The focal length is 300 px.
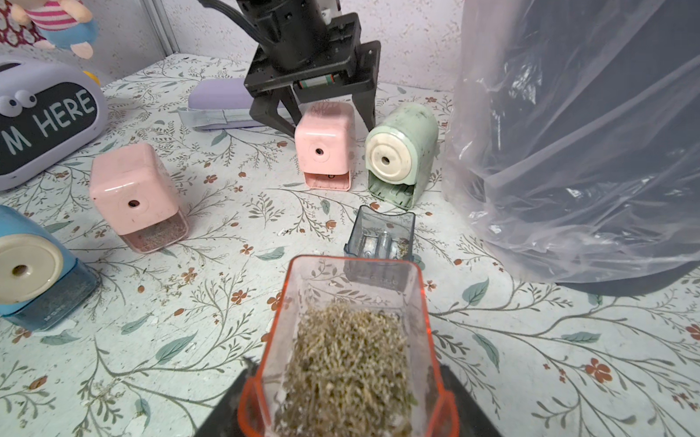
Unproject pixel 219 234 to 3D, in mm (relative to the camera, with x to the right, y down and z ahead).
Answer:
(-138, 16, 310)

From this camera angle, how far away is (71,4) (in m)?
0.475

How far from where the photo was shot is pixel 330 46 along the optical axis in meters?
0.254

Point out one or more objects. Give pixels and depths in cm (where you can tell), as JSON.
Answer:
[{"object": "pink sharpener", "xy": [325, 154], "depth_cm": 30.1}, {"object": "green sharpener", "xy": [402, 154], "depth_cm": 26.7}, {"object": "tray", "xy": [320, 281]}, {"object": "bin", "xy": [612, 121], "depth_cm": 16.0}]

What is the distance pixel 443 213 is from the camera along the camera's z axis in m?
0.321

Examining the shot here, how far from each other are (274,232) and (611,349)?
0.299 metres

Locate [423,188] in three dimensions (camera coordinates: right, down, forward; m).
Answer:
(0.083, -0.032, 0.337)

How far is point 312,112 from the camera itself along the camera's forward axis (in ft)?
1.025

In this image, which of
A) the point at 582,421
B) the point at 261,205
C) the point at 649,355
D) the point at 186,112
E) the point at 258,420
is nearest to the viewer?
the point at 258,420

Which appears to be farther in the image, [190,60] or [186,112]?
[190,60]

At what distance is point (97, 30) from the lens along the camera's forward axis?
20.59 inches

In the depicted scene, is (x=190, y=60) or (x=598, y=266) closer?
(x=598, y=266)

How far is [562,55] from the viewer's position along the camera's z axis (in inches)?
6.66

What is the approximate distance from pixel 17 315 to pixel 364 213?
28.7 cm

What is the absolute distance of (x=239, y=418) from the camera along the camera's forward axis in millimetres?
76

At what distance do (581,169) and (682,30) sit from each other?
2.80 inches

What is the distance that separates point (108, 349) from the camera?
23.1cm

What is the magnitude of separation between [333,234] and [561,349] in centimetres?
21.0
